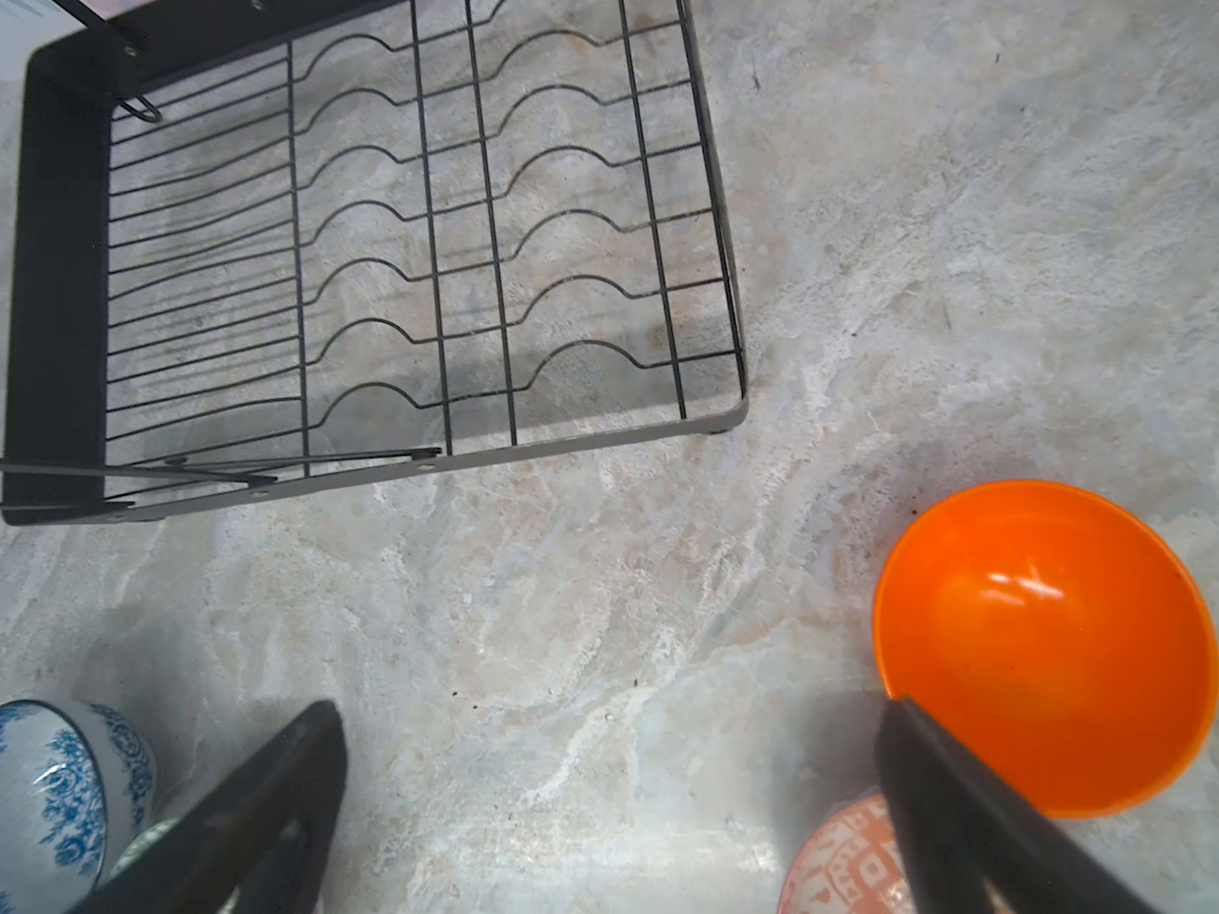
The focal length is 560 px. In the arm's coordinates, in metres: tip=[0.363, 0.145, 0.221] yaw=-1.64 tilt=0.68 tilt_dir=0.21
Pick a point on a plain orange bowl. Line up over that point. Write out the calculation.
Plain orange bowl: pixel (1043, 628)
Where the gripper would land: (694, 590)
Offset right in the picture ≈ 0.147 m
Offset up in the picture ≈ -0.010 m
Picture right, in the arm's axes = (cos(yaw), sin(yaw)) = (cos(-1.64), sin(-1.64)) = (-0.069, -0.998)
Picture up, in the arm's axes = (-sin(yaw), cos(yaw)) = (0.998, -0.069)
Move = offset right × picture right + offset up × picture up = 0.147 × (-0.069, -0.998) + (-0.010) × (0.998, -0.069) = (-0.020, -0.146) m
New position = tip + move = (0.363, 0.145) + (-0.020, -0.146) = (0.343, -0.001) m
Length of the move = √((-0.020)² + (-0.146)²) = 0.147 m
Lined up before the move (within 0.02 m)? 0.147 ≥ 0.02, so no
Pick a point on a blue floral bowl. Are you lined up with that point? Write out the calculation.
Blue floral bowl: pixel (46, 793)
Where the gripper would land: (694, 590)
Offset right in the picture ≈ -0.389 m
Offset up in the picture ≈ -0.115 m
Picture right, in the arm's axes = (cos(yaw), sin(yaw)) = (cos(-1.64), sin(-1.64)) = (-0.069, -0.998)
Picture up, in the arm's axes = (-sin(yaw), cos(yaw)) = (0.998, -0.069)
Move = offset right × picture right + offset up × picture up = -0.389 × (-0.069, -0.998) + (-0.115) × (0.998, -0.069) = (-0.088, 0.396) m
New position = tip + move = (0.363, 0.145) + (-0.088, 0.396) = (0.275, 0.541) m
Length of the move = √((-0.088)² + 0.396²) = 0.406 m
Lined up (within 0.02 m)? 0.406 ≥ 0.02, so no
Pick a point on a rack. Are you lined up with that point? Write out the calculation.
Rack: pixel (377, 250)
Where the gripper would land: (694, 590)
Offset right in the picture ≈ -0.192 m
Offset up in the picture ≈ 0.192 m
Picture right, in the arm's axes = (cos(yaw), sin(yaw)) = (cos(-1.64), sin(-1.64)) = (-0.069, -0.998)
Picture up, in the arm's axes = (-sin(yaw), cos(yaw)) = (0.998, -0.069)
Move = offset right × picture right + offset up × picture up = -0.192 × (-0.069, -0.998) + 0.192 × (0.998, -0.069) = (0.205, 0.178) m
New position = tip + move = (0.363, 0.145) + (0.205, 0.178) = (0.568, 0.323) m
Length of the move = √(0.205² + 0.178²) = 0.271 m
Lined up (within 0.02 m)? 0.271 ≥ 0.02, so no
